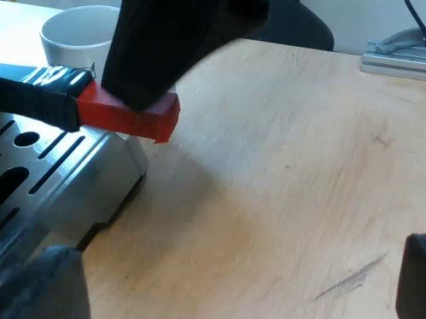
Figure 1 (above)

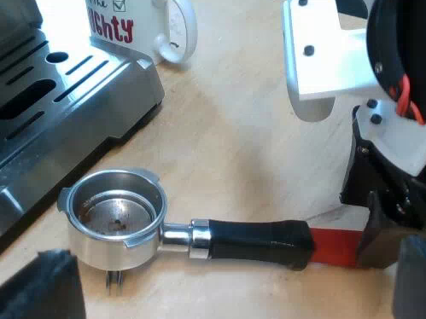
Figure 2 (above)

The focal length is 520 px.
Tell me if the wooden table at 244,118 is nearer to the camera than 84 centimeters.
Yes.
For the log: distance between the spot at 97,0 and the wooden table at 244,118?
17.6 centimeters.
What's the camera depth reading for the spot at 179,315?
32.9 centimeters.
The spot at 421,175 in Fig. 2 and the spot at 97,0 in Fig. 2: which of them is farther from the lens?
The spot at 97,0 in Fig. 2.
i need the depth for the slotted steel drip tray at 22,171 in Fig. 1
37.3 centimeters.
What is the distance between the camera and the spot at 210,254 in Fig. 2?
33.5 centimeters.
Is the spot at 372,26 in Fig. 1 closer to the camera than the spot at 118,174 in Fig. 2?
No.
